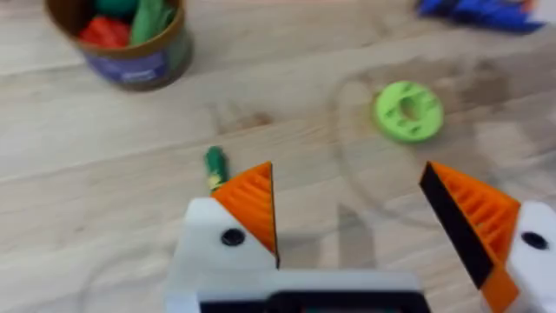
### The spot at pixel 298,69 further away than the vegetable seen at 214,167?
Yep

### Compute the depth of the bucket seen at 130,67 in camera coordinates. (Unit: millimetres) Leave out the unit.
344

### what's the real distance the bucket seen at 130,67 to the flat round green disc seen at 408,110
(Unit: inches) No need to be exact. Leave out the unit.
14

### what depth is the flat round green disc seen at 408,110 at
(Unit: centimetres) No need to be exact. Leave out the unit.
44

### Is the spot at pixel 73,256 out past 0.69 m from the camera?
Nope

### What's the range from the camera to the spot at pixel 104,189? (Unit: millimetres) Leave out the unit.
364

